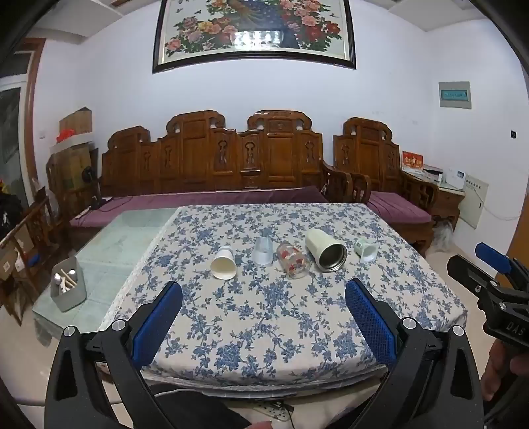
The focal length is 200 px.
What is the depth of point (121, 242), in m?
0.68
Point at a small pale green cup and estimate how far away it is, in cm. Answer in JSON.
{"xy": [366, 250], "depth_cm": 56.3}
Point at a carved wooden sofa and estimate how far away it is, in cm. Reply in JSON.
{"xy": [215, 165], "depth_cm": 156.9}
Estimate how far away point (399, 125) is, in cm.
146.4
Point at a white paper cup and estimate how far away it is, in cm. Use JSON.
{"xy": [224, 263], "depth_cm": 50.9}
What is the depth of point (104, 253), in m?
0.60
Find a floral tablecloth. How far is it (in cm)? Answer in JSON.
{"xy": [264, 323], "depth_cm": 39.5}
